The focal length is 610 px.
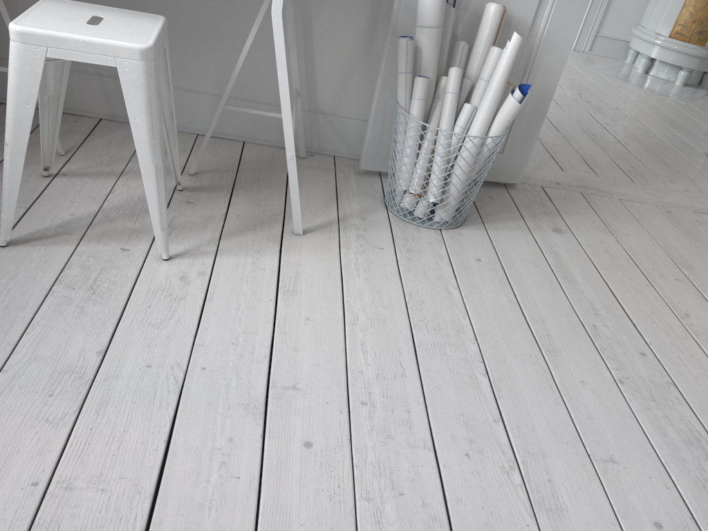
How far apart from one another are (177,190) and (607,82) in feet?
11.9

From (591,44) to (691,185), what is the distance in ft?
9.09

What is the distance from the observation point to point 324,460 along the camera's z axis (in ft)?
3.84

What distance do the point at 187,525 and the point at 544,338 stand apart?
103cm

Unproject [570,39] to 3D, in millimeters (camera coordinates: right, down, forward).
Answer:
(754, -780, 2139)

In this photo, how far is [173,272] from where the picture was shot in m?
1.57

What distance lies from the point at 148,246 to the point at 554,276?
1219 millimetres

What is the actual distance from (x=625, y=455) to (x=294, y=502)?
742 mm

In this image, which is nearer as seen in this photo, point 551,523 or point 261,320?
point 551,523

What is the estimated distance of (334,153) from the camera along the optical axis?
238cm

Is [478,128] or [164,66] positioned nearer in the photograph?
[164,66]

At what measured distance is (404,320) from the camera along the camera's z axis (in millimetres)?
1588

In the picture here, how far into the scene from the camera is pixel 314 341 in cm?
145

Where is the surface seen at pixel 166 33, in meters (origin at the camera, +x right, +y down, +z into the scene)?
(-0.48, -0.59, 1.57)

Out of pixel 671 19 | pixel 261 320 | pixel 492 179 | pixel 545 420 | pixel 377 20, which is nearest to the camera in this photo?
pixel 545 420

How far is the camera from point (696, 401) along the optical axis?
1.55 metres

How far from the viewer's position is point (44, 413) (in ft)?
3.73

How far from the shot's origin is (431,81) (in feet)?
6.43

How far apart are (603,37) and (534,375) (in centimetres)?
459

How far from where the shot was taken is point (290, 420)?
1238mm

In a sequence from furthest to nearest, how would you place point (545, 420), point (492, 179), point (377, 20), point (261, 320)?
point (492, 179) → point (377, 20) → point (261, 320) → point (545, 420)

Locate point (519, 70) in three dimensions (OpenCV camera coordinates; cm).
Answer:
(59, -69, 217)

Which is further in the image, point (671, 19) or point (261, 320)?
point (671, 19)
